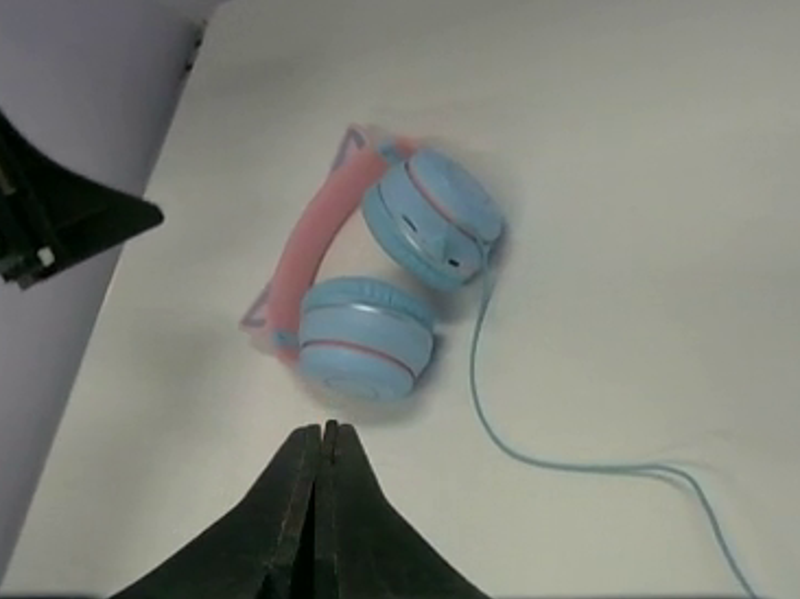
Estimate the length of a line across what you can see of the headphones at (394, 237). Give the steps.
Physical span ≈ 14.7 cm
Edge pixels: (311, 380), (443, 155)
Apparent span = √((443 − 311)² + (380 − 155)²) = 261 px
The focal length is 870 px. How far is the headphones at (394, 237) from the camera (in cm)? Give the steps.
Distance from the camera = focal length × physical span / apparent span = 870 × 14.7 / 261 = 49.0 cm
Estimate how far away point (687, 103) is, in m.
0.462
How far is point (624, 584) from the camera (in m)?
0.392
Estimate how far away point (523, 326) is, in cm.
48.5
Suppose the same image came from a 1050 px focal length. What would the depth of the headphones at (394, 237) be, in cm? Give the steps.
Distance from the camera = focal length × physical span / apparent span = 1050 × 14.7 / 261 = 59.1 cm
